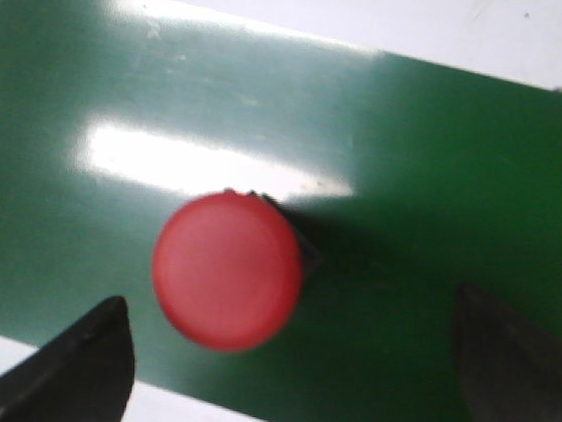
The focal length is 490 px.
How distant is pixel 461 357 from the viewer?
0.376ft

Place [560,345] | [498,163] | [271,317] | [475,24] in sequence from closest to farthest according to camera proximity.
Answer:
[560,345] < [271,317] < [498,163] < [475,24]

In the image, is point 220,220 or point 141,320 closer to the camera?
point 220,220

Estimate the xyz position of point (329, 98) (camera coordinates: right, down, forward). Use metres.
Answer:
(0.019, -0.045, 0.195)

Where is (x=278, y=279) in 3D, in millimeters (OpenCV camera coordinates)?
(-1, 17, 123)

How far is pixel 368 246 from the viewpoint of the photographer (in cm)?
19.4

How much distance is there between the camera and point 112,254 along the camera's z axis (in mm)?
203

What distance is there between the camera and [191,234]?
126 mm

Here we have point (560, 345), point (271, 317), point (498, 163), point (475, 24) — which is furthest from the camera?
point (475, 24)

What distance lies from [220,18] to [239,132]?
4.7 cm

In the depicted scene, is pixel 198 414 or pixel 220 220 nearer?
pixel 220 220

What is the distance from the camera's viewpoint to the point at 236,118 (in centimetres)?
19.9

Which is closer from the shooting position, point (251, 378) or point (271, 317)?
point (271, 317)

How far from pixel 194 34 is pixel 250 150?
0.173 ft

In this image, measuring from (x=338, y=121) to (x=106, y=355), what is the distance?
127mm

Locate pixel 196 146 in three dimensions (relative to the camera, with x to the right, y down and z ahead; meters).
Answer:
(-0.034, -0.026, 0.200)

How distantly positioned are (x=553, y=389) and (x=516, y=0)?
0.243 metres

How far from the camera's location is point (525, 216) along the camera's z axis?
188 millimetres

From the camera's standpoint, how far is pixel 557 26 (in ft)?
0.842

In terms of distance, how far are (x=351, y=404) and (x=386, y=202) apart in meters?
0.079

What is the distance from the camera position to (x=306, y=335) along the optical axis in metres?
0.195

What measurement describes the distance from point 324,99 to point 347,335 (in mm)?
93

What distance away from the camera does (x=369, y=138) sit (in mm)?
194
